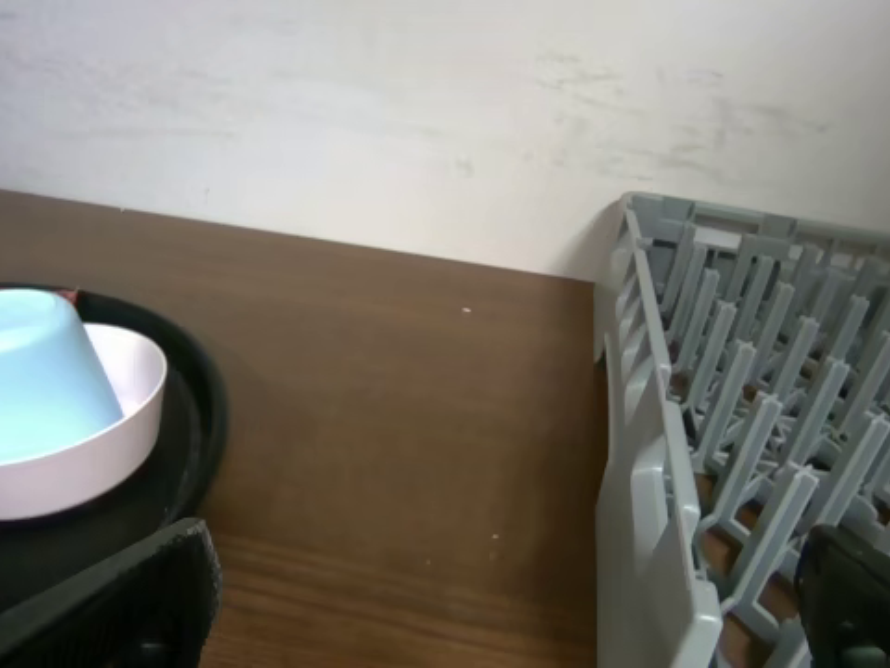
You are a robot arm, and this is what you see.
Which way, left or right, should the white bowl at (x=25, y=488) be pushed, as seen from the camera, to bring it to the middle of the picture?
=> Right
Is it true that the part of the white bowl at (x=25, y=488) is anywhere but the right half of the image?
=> Yes
